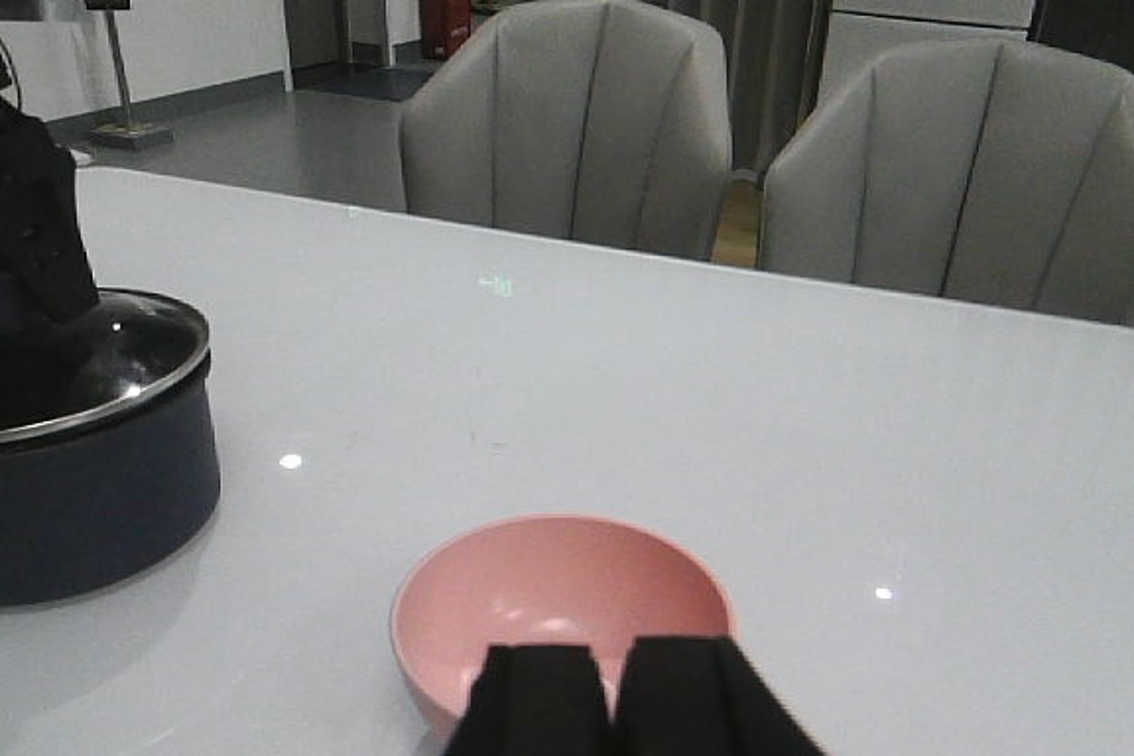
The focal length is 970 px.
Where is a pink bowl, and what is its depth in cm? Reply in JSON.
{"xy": [540, 579], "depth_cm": 43.7}
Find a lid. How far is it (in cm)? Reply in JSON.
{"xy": [125, 369], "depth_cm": 45.9}
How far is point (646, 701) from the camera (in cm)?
10.2
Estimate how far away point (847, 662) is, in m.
0.450
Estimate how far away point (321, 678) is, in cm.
42.4
